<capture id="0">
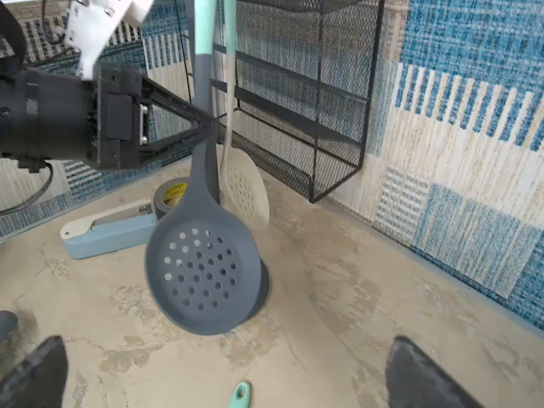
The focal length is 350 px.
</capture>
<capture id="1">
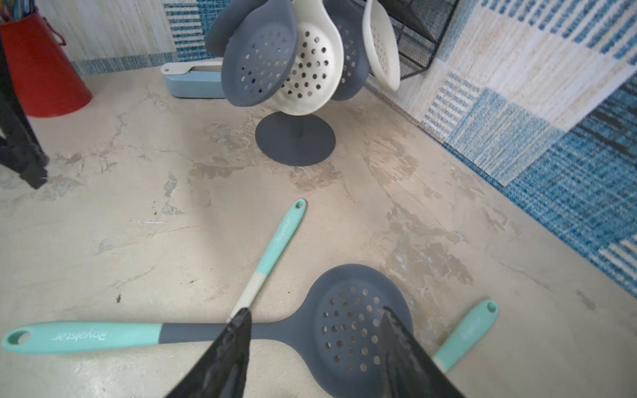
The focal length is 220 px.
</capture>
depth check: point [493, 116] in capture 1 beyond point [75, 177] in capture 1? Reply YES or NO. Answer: YES.
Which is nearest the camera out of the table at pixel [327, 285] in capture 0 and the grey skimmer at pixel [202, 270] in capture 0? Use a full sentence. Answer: Looking at the table at pixel [327, 285] in capture 0 and the grey skimmer at pixel [202, 270] in capture 0, the camera sits closer to the grey skimmer.
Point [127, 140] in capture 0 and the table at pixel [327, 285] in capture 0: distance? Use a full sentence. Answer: Going straight from point [127, 140] in capture 0 to the table at pixel [327, 285] in capture 0 covers 0.371 m.
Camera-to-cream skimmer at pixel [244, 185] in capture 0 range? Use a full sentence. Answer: The cream skimmer at pixel [244, 185] in capture 0 lies at roughly 0.405 m from the camera.
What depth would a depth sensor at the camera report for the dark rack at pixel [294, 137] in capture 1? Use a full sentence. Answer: The dark rack at pixel [294, 137] in capture 1 has a depth from the camera of 0.389 m.
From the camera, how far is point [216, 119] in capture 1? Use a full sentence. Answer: The range from the camera to point [216, 119] in capture 1 is 0.398 m.
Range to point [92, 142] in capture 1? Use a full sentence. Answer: Looking through the camera, point [92, 142] in capture 1 is about 0.330 m away.
